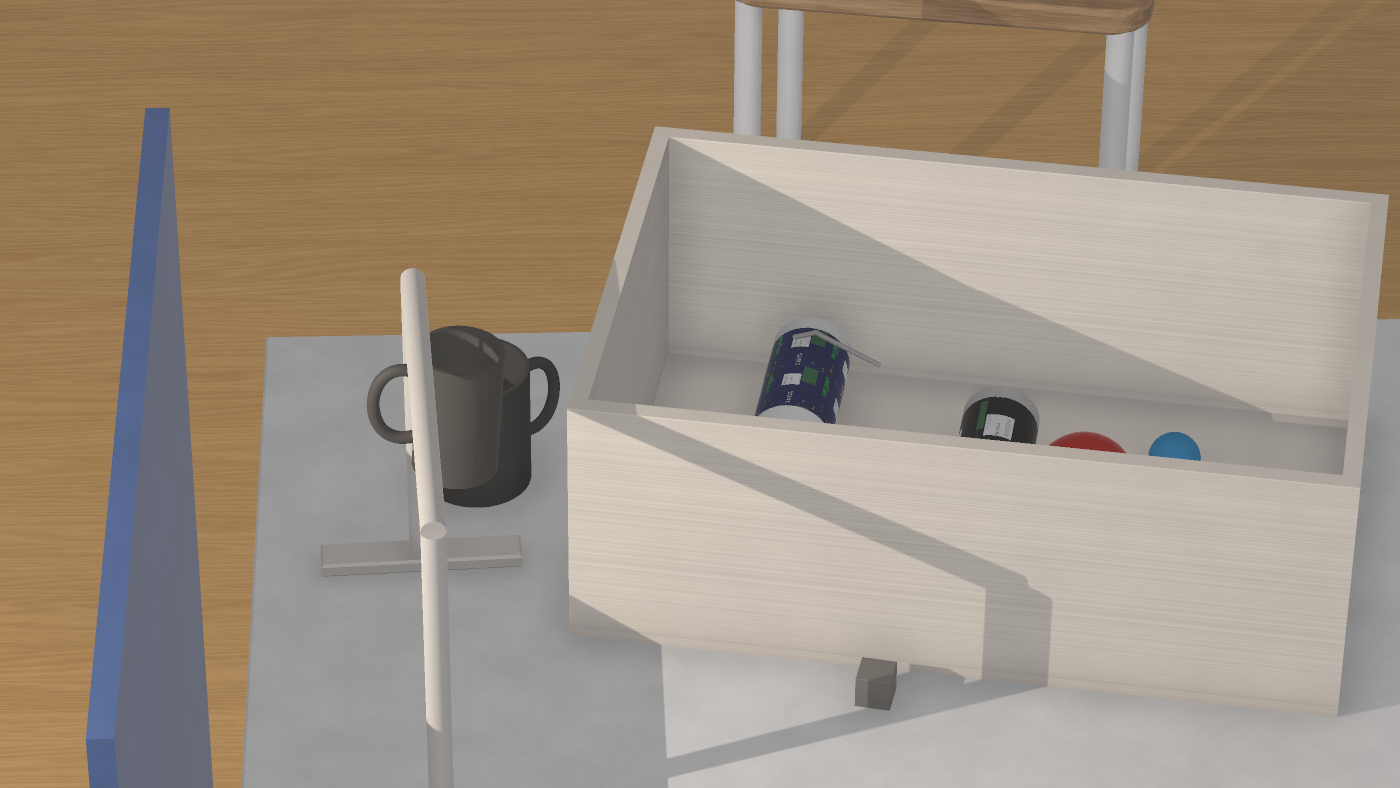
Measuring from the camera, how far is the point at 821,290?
4275 millimetres

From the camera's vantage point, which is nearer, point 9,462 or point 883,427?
point 883,427

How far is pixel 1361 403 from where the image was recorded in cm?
391.4

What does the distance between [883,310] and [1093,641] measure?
0.442 meters

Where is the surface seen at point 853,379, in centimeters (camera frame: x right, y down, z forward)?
(12.9, -1.2, 430.9)

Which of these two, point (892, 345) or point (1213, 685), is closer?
point (1213, 685)

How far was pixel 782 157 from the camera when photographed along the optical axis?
420.5cm

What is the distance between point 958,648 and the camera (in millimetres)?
3977

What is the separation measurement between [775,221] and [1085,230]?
0.256m

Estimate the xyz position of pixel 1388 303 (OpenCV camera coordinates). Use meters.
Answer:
(0.745, -0.098, 5.571)

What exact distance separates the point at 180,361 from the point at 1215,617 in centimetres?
94.0

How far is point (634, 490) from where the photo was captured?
393.9cm

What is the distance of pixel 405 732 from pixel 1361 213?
885 millimetres

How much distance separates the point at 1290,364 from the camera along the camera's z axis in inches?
167.02

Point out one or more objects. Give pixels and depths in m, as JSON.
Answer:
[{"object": "block", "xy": [875, 683], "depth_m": 3.946}]

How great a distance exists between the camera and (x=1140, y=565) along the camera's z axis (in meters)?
3.902

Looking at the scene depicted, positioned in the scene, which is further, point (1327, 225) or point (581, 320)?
point (581, 320)

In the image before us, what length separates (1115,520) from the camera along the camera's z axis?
12.734ft
